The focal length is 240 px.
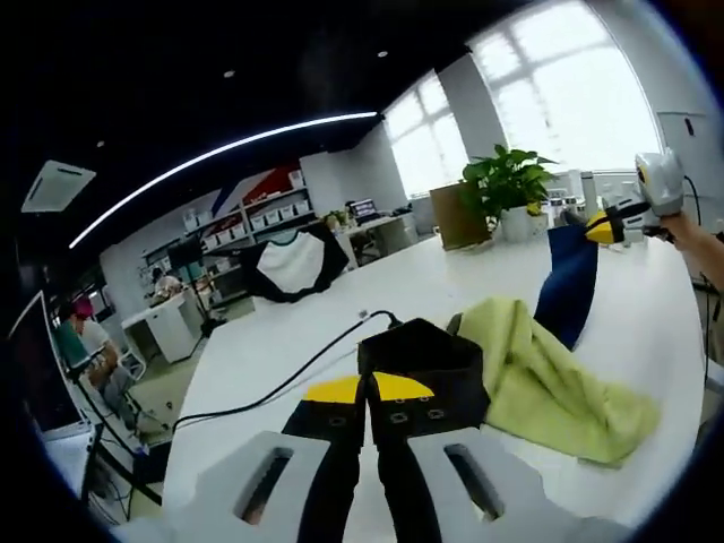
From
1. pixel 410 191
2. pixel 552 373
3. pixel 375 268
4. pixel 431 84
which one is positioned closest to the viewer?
pixel 552 373

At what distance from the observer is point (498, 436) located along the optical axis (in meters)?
0.18

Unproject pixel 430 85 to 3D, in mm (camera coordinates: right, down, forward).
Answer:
(844, -2569, 2535)

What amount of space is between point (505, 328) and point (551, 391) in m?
0.11

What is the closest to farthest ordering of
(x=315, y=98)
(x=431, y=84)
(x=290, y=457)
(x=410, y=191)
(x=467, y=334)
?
(x=290, y=457) → (x=467, y=334) → (x=431, y=84) → (x=315, y=98) → (x=410, y=191)

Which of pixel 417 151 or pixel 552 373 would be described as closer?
pixel 552 373

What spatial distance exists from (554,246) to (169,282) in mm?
4496

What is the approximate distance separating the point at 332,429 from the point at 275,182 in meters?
5.37

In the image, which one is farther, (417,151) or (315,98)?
(417,151)

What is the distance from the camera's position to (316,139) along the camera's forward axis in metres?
4.61

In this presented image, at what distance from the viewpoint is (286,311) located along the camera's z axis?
2.593ft

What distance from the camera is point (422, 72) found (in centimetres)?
246.8

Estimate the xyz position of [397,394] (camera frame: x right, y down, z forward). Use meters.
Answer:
(0.011, 0.049, 0.083)

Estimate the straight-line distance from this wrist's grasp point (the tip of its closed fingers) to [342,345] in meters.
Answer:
0.38

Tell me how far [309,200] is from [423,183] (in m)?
2.48

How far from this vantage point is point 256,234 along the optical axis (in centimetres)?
443.6

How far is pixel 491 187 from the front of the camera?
29.01 inches

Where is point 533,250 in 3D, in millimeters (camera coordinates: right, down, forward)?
(531, -58, 642)

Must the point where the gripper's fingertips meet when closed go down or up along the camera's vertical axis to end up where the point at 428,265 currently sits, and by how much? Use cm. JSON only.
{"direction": "up", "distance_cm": 6.2}

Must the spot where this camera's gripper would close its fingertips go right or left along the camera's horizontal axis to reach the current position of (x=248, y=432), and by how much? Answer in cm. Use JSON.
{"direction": "left", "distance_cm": 19.3}

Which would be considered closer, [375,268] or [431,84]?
[375,268]

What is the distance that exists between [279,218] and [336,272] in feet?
13.35

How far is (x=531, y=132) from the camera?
1705 mm

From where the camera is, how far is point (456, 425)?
2.35 inches

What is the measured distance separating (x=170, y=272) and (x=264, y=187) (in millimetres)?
2688

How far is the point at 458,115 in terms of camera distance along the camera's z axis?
93.80 inches

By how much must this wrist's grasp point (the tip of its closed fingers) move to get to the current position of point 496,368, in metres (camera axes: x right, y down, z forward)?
(0.155, 0.070, 0.116)
